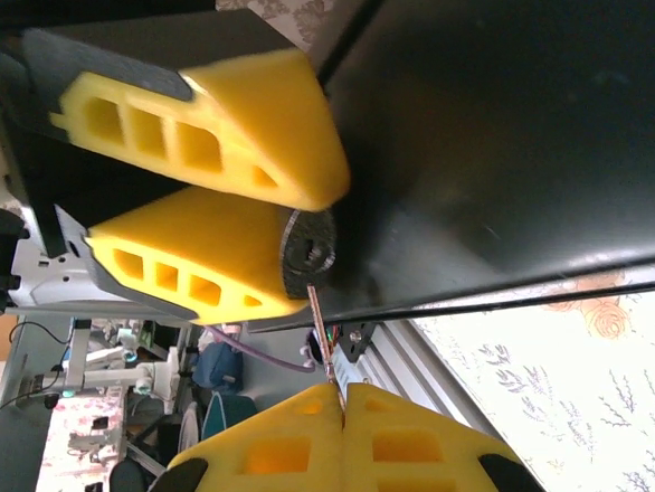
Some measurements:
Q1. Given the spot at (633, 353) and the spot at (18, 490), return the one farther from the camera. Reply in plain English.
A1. Between the spot at (18, 490) and the spot at (633, 353), the one that lies farther from the camera is the spot at (18, 490).

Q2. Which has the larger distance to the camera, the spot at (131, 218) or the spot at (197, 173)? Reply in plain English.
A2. Of the spot at (131, 218) and the spot at (197, 173), the more distant from the viewpoint is the spot at (131, 218).

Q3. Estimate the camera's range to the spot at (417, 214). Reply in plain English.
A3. The spot at (417, 214) has a depth from the camera of 101 mm.

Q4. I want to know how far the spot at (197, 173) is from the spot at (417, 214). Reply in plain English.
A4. The distance of the spot at (197, 173) from the spot at (417, 214) is about 51 mm.

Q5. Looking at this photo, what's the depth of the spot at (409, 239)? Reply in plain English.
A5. The range from the camera to the spot at (409, 239) is 105 mm.

